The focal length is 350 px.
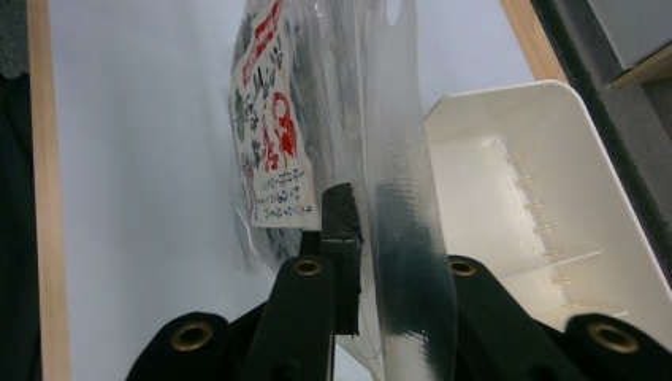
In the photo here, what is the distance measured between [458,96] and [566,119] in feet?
0.358

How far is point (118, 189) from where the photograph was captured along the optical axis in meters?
0.291

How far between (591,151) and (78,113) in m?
0.441

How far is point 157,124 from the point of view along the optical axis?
0.314 metres

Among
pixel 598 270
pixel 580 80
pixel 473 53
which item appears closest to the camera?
pixel 598 270

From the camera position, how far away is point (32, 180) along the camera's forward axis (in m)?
0.298

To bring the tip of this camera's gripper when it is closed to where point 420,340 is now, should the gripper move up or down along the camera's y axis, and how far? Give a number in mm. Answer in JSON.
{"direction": "down", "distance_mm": 22}

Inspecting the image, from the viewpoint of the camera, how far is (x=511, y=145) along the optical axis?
0.356 meters

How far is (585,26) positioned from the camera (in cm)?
128.4

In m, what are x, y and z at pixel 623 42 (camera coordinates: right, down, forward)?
(1.008, -0.517, 1.196)

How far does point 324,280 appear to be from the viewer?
69 millimetres

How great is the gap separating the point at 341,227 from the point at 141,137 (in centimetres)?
28.7

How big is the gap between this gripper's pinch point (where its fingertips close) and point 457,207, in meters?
0.249

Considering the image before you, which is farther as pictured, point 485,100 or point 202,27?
point 202,27

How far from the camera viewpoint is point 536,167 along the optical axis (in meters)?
0.335

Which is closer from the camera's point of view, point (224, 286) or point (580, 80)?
point (224, 286)

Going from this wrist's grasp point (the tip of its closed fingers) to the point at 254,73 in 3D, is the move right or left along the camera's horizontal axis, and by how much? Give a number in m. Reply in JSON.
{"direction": "left", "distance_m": 0.047}

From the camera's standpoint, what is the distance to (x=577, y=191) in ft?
0.975

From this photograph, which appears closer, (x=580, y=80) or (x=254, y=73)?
(x=254, y=73)

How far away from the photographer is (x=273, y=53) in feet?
0.432

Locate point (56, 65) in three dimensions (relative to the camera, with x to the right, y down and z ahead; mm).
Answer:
(-256, -114, 314)

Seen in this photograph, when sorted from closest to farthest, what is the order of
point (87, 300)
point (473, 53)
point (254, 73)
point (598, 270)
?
point (254, 73), point (87, 300), point (598, 270), point (473, 53)

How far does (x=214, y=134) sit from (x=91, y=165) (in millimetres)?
106

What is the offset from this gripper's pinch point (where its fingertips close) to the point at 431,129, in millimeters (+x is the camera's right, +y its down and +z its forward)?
(78, -61, 198)

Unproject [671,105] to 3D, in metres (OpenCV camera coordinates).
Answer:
(1.265, -0.318, 1.293)

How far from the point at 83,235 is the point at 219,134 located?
0.453 feet

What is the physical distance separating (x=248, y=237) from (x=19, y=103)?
251 mm
